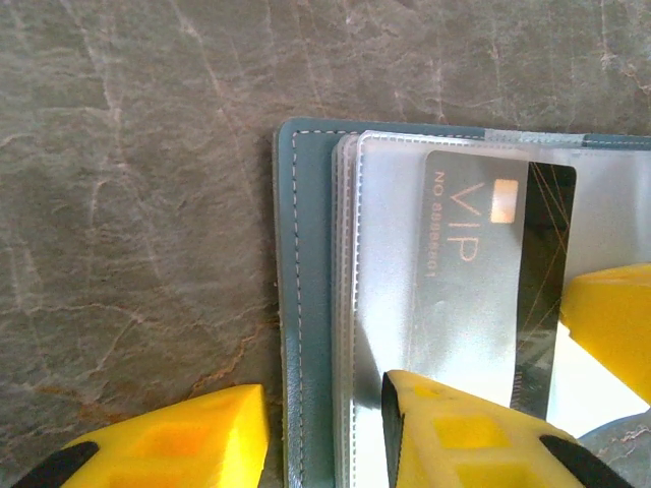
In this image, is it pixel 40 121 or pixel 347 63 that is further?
pixel 347 63

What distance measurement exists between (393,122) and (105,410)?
9.1 centimetres

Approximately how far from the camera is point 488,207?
0.330 feet

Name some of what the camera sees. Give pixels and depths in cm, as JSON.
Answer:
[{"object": "VIP card", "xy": [498, 275], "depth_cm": 10.5}]

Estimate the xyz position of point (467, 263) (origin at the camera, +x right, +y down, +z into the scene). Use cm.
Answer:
(3.7, 0.5, 10.0)

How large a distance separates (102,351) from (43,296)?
0.015m

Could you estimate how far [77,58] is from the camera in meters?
0.072

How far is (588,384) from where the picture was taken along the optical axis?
0.133m

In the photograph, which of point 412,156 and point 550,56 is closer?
point 412,156

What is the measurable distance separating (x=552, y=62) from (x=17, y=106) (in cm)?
13.9

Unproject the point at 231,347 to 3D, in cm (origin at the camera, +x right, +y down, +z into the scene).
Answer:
(-2.0, 2.3, 8.8)

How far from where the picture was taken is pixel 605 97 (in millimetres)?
134

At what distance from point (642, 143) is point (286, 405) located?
0.144m

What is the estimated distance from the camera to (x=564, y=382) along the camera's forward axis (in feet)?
0.415

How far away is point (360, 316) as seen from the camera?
0.296 ft

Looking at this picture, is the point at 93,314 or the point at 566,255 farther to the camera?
the point at 566,255

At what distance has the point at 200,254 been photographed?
0.275ft

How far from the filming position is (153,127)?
0.078m
